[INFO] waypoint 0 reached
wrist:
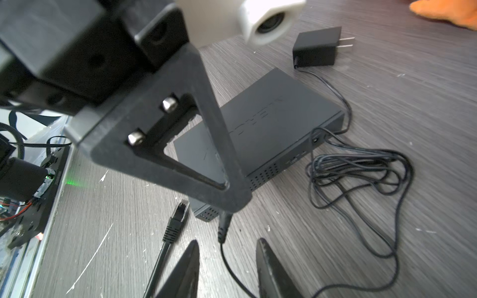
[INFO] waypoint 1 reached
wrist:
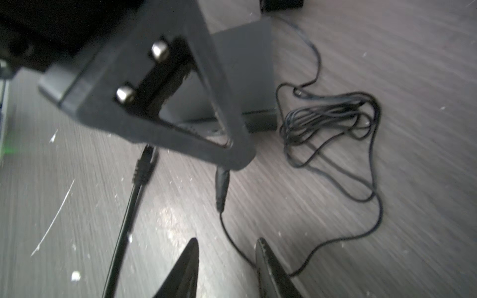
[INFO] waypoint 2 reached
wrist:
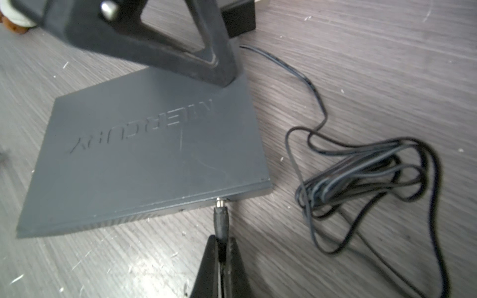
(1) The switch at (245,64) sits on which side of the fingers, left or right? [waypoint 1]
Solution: right
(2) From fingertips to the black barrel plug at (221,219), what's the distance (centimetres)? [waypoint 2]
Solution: about 1.8 cm
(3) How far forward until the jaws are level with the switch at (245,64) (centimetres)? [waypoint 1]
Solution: about 10.2 cm
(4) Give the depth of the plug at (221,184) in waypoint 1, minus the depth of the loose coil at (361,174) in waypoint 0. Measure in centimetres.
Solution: -4.1 cm
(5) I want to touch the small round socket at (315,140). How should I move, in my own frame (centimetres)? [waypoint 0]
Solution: right 8.2 cm, up 2.6 cm, forward 7.8 cm
